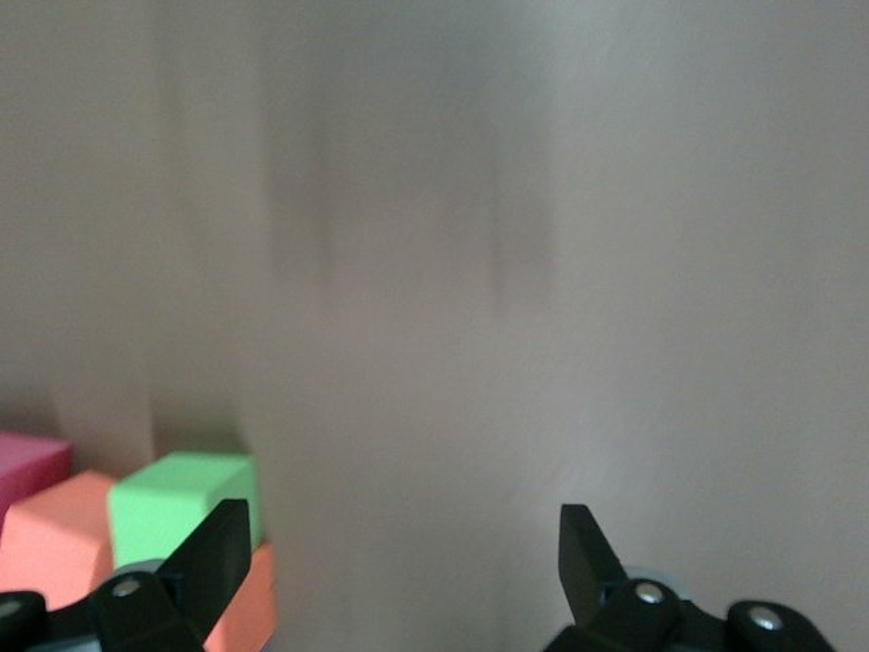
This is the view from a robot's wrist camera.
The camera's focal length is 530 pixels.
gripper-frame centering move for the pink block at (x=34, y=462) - 25.3 cm left, 3.8 cm down
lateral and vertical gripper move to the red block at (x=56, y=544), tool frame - 21.3 cm left, 7.4 cm down
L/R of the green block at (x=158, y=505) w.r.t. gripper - left
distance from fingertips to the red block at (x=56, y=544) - 26.3 cm
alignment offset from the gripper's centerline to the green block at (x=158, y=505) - 14.5 cm left, 4.5 cm down
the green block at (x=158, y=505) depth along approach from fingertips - 12.1 cm
